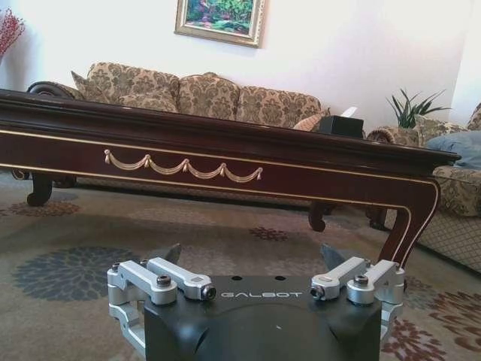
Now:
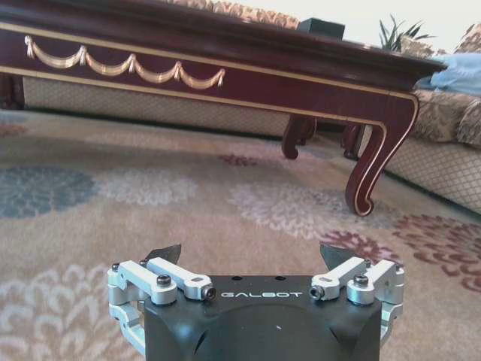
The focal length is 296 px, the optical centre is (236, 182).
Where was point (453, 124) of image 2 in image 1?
[477, 200]
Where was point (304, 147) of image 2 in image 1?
[329, 217]
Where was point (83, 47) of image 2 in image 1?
[147, 154]
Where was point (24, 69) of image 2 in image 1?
[101, 173]
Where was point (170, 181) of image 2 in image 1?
[210, 260]
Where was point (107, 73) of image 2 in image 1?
[166, 172]
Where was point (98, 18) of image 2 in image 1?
[161, 132]
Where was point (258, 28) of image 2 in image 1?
[291, 134]
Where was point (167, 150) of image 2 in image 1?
[202, 226]
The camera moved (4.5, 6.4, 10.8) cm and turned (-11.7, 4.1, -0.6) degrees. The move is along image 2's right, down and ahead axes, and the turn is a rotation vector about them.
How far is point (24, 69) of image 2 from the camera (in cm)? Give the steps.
Same point in image 1: (101, 173)
Lens distortion: small
Corrected for the turn = (101, 173) rotated by (11.7, -4.1, 0.6) degrees = (70, 108)
Disparity in x = 70 - 24 = 46 px
Pixels from centre = 70 - 236 = -166 px
Depth = (focal length * move right - pixels from centre * move ahead) / disparity = (296 * 4.5 - (-166) * 10.8) / 46 = (1332 - (-1792.8)) / 46 = 3124.8 / 46 = 67.9 cm
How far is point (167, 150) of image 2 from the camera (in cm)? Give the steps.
Same point in image 1: (202, 226)
Lens distortion: small
Corrected for the turn = (202, 226) rotated by (11.7, -4.1, 0.6) degrees = (181, 165)
Disparity in y = 165 - 150 = 15 px
Pixels from centre = 165 - 182 = -17 px
Depth = (focal length * move down - pixels from centre * move ahead) / disparity = (296 * 6.4 - (-17) * 10.8) / 15 = (1894.4 - (-183.6)) / 15 = 2078 / 15 = 138.5 cm
